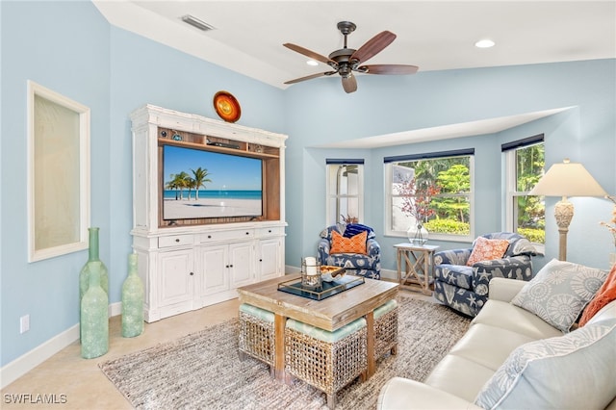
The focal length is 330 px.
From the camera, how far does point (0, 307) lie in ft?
7.34

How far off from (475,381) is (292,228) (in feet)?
13.9

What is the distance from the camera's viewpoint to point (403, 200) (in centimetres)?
530

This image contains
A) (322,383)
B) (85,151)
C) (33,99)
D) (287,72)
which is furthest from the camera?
(287,72)

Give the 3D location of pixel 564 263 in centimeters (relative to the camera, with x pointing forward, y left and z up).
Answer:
(235, -184, -42)

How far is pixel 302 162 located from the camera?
5.41 meters

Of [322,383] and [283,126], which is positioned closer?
[322,383]

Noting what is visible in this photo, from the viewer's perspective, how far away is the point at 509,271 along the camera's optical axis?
10.5 feet

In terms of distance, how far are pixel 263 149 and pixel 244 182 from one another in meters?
0.54

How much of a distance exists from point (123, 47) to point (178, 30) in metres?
0.63

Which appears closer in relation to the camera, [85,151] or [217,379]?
[217,379]

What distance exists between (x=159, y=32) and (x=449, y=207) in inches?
176

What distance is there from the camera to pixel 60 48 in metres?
2.79

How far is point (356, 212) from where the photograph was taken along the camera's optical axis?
5.63m

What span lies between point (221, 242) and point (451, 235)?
3.28m

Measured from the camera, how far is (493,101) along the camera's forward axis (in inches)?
144

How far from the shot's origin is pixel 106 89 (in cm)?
346

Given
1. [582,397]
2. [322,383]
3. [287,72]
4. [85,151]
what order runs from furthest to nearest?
[287,72] > [85,151] > [322,383] > [582,397]

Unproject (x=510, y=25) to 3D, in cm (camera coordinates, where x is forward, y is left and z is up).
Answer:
(244, -151, 134)

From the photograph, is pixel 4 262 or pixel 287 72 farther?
pixel 287 72

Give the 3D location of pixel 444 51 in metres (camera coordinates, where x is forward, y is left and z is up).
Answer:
(3.13, -1.30, 1.46)

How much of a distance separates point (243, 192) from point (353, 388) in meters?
3.05

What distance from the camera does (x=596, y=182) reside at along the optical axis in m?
2.89
